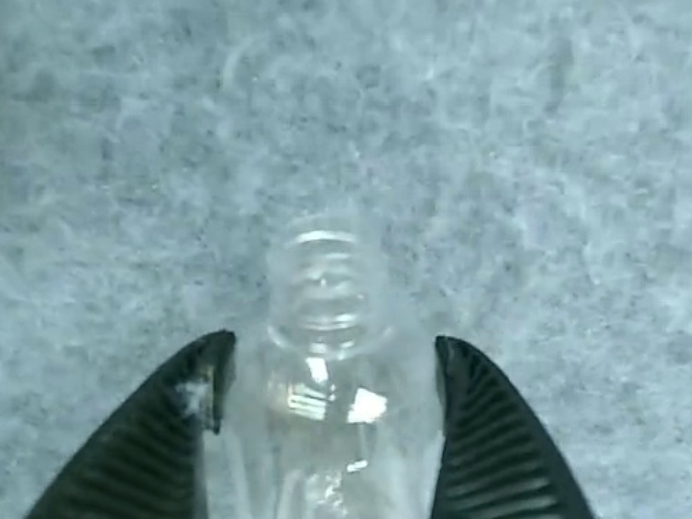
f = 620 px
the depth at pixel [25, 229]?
5.0in
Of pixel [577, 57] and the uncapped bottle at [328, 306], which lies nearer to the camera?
Pixel [577, 57]
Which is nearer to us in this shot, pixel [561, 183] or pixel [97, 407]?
Pixel [561, 183]
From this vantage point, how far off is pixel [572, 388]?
5.5in
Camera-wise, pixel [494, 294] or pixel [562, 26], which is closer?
Pixel [562, 26]
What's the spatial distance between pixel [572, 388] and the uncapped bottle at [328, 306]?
2.3in
